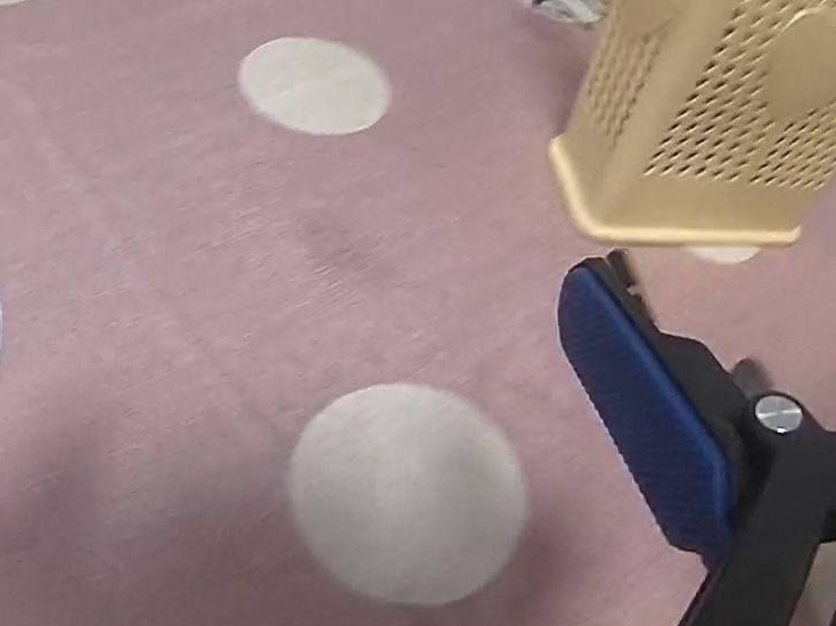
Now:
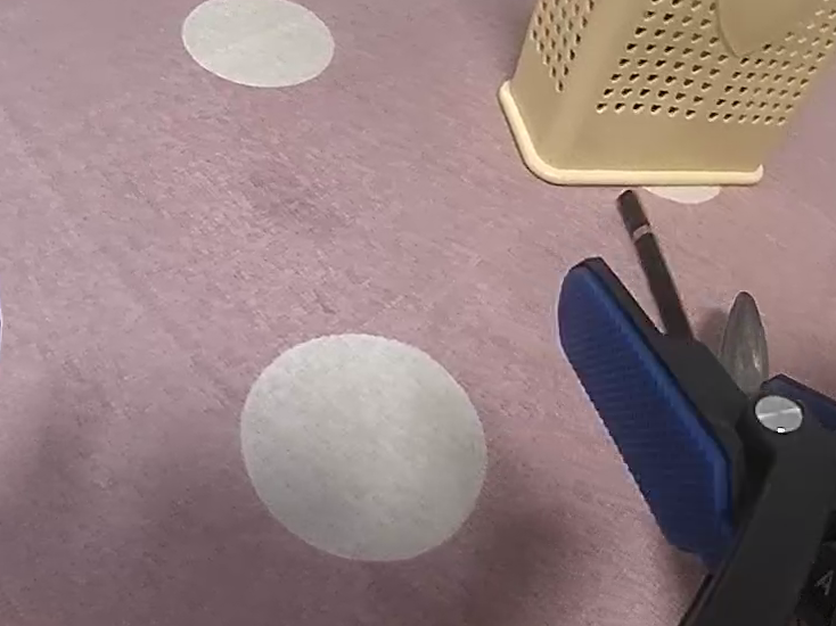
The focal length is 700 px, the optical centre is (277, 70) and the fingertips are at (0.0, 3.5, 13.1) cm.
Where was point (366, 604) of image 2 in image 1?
out of view
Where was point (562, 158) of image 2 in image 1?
[607, 216]
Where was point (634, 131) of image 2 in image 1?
[680, 192]
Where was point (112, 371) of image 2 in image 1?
[163, 411]
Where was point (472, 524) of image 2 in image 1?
[507, 571]
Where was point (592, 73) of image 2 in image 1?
[644, 136]
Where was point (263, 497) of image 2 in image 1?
[309, 541]
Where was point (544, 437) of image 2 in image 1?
[580, 488]
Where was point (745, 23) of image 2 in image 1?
[793, 91]
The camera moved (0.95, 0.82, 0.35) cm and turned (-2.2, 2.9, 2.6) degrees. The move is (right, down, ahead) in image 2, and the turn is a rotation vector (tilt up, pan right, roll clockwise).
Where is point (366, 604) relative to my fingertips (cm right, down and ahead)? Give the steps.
Match in image 1: out of view, so can't triangulate
Estimated depth ≈ 13.1 cm
Right of the camera ≈ 2.1 cm
Down from the camera ≈ 12.9 cm
From the fingertips = (right, down, depth) − fingertips = (2.1, 12.9, 13.1) − (0.0, 3.5, 13.1) = (2.1, 9.4, 0.0) cm
Between the fingers? no
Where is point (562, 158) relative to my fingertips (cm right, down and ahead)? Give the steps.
Match in image 1: (607, 216)
Lens distortion: too large to triangulate
Estimated depth ≈ 25.5 cm
Right of the camera ≈ 11.1 cm
Down from the camera ≈ 3.5 cm
From the fingertips = (right, down, depth) − fingertips = (11.1, 3.5, 25.5) − (0.0, 3.5, 13.1) = (11.1, 0.0, 12.4) cm
Between the fingers? no
